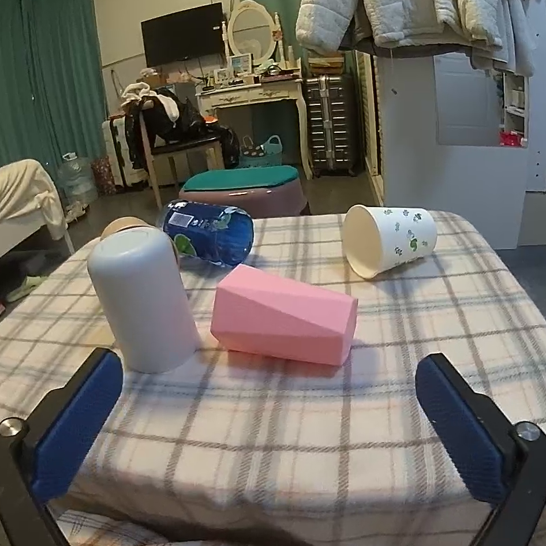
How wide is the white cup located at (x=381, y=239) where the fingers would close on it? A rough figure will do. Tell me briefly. 0.06 meters wide.
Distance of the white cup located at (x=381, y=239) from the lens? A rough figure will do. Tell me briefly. Estimated at 0.31 meters.
